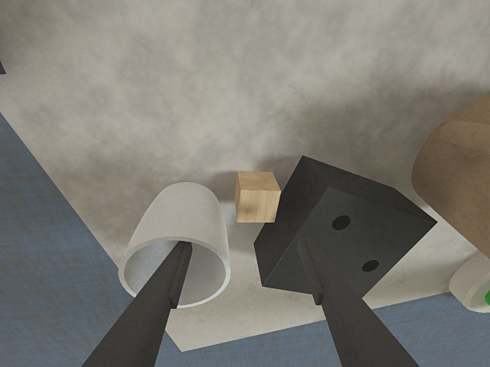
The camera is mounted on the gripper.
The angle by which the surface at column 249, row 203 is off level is 0°.
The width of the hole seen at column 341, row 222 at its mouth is 0.4 inches.
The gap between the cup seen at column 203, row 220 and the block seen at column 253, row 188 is 0.3 inches.
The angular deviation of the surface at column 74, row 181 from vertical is 90°.
